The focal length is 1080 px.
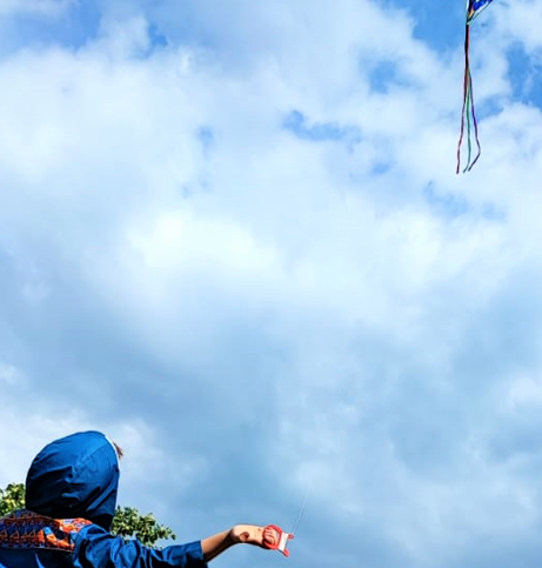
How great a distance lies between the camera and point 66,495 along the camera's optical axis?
4.12 meters

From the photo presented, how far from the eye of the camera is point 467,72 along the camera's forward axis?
434 inches

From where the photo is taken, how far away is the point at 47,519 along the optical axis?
4098 millimetres

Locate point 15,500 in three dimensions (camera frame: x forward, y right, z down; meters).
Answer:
(20.24, -4.88, 4.13)

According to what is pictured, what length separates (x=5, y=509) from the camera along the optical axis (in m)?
20.0

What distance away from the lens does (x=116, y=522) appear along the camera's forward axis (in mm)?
22602

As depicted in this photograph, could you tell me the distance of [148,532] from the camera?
73.5 ft

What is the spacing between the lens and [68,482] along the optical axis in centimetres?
412

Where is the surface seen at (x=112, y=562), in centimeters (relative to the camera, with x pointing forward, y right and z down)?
(390, -58, 103)

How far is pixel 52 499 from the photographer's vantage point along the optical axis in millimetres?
4117

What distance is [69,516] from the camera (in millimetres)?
4129
